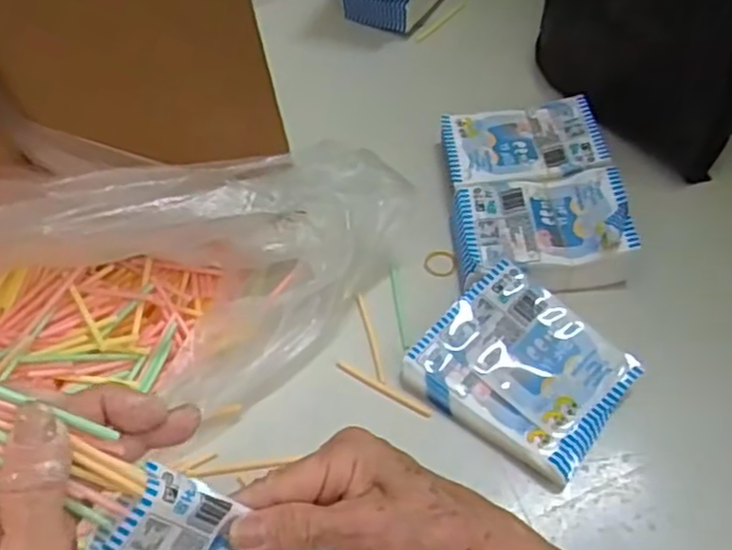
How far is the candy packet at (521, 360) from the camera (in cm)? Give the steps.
Endpoints: (443, 314), (604, 426)
Physical size ≈ 11.4 cm
Size in the image = √((604 − 443)² + (426 − 314)²) = 196 px
Focal length ≈ 700 px
Depth = focal length × physical size ÷ size in the image = 700 × 11.4 ÷ 196 = 40.7 cm
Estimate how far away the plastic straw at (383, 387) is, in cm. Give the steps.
Endpoints: (335, 364), (431, 414)
Physical size ≈ 6.4 cm
Size in the image = √((431 − 335)² + (414 − 364)²) = 108 px
Depth = focal length × physical size ÷ size in the image = 700 × 6.4 ÷ 108 = 41.5 cm
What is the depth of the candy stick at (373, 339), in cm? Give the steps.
Endpoints: (360, 295), (383, 383)
Physical size ≈ 5.6 cm
Size in the image = √((383 − 360)² + (383 − 295)²) = 91 px
Depth = focal length × physical size ÷ size in the image = 700 × 5.6 ÷ 91 = 43.1 cm
